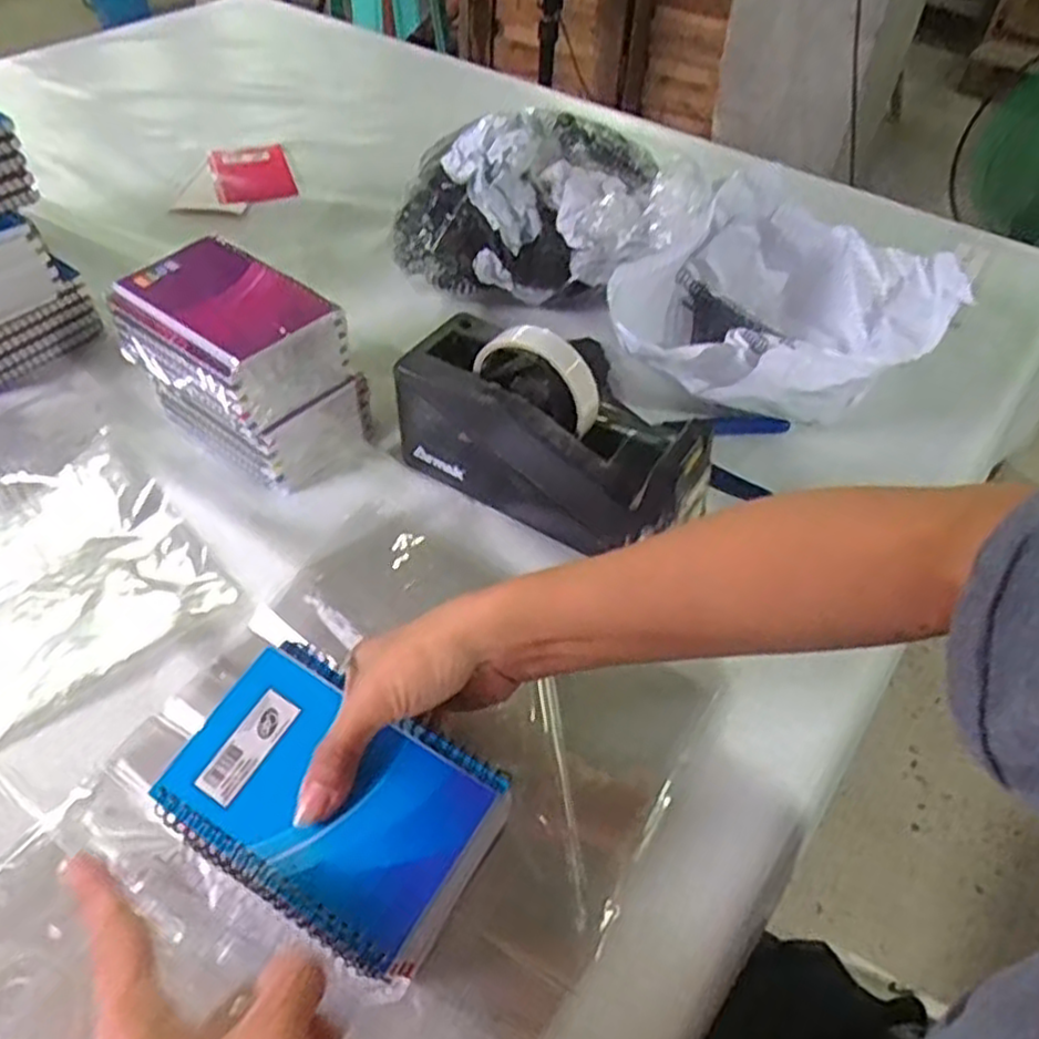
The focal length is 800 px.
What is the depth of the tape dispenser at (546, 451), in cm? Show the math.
Endpoints: (403, 355), (704, 508)
Real size: about 21.5 cm
Apparent size = sqrt((704 - 403)^2 + (508 - 355)^2) = 338 px
Depth = focal length * real size / apparent size = 800 * 21.5 / 338 = 50.9 cm
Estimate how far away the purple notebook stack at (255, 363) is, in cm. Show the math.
Endpoints: (117, 281), (367, 443)
Real size: about 20.6 cm
Apparent size = sqrt((367 - 117)^2 + (443 - 281)^2) = 298 px
Depth = focal length * real size / apparent size = 800 * 20.6 / 298 = 55.3 cm
